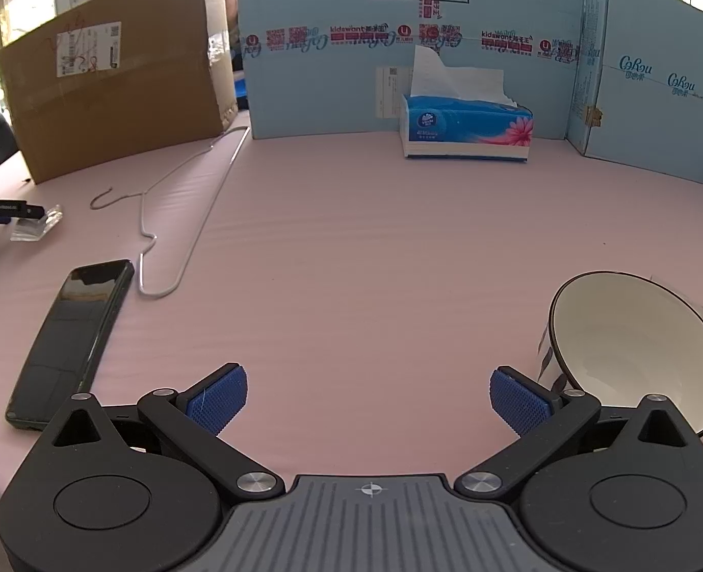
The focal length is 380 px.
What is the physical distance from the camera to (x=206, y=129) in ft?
1.791

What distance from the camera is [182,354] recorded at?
0.232 metres

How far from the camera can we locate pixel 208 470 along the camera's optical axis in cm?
6.2

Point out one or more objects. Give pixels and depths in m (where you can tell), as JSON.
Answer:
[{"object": "brown carton", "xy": [118, 93], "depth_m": 0.470}, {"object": "light-blue cardboard screens", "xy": [413, 36], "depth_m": 0.424}, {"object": "wire hanger", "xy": [189, 205]}, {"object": "black phone", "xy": [72, 338], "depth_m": 0.228}, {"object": "white bowl", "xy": [638, 343], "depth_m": 0.179}, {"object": "blue tissue box", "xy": [467, 128], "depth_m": 0.405}]

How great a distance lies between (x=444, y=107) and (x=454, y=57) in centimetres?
11.4

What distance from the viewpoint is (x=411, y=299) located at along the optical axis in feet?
0.854

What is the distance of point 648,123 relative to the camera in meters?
0.390

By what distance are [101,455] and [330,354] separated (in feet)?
0.572

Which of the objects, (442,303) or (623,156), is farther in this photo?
(623,156)

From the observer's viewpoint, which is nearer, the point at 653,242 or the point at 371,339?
the point at 371,339

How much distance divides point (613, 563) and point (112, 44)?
0.695 meters

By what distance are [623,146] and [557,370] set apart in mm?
480

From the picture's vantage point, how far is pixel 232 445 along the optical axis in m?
0.184

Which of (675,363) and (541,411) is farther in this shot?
(675,363)

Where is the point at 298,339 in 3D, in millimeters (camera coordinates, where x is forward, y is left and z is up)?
(239, 34, -33)

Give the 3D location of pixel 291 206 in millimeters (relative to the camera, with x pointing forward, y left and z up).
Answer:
(364, 58, 77)

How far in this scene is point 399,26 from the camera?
1.363 ft

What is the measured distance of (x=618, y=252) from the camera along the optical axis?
0.288 m
